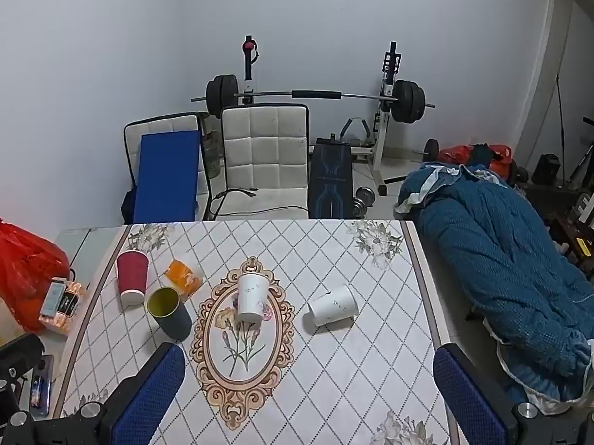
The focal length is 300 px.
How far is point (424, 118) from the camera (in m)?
2.20
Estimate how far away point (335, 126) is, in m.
2.25
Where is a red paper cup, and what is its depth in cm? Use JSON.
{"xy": [130, 263], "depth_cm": 61.6}
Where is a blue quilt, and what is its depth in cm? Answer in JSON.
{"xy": [536, 301], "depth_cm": 98.7}
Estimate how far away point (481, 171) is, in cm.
183.7
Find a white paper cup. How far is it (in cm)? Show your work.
Location: (339, 305)
Edges: (311, 314), (355, 299)
Span in pixels = √((355 - 311)² + (314 - 299)²) = 46 px
Actual span ≈ 9.2 cm
Depth = focal length · actual span / span in pixels = 300 · 9.2 / 46 = 60.0 cm
